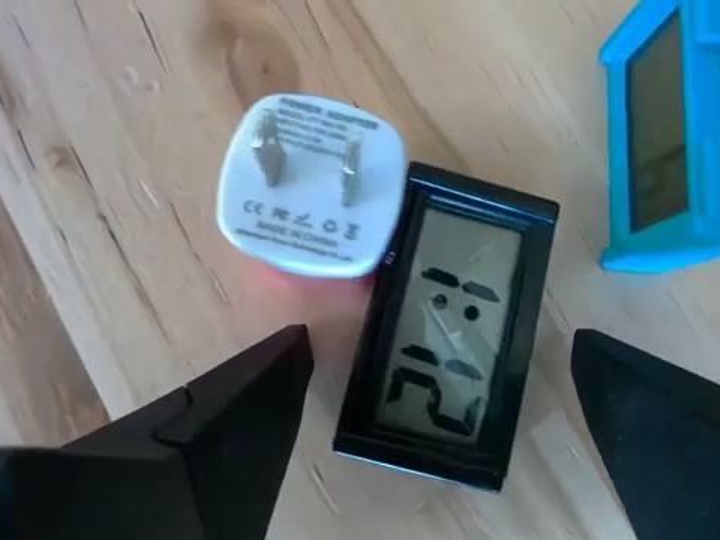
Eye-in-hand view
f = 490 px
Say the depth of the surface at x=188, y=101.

From the viewpoint of this photo, the surface at x=188, y=101 is 0.109 m away.

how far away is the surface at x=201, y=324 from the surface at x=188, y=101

Measured point to point, the surface at x=188, y=101 and the surface at x=201, y=324 are 0.049 m apart.

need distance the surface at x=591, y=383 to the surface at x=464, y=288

Taking depth into account, the surface at x=591, y=383 and the surface at x=464, y=288 are 0.033 m apart.

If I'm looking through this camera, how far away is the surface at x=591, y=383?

Along the camera's viewing axis, the surface at x=591, y=383 is 0.094 m out.

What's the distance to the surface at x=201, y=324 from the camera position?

The distance between the lens and the surface at x=201, y=324 is 0.102 m.

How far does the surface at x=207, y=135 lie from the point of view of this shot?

The surface at x=207, y=135 sits 0.109 m from the camera.

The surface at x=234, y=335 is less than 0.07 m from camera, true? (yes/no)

No.

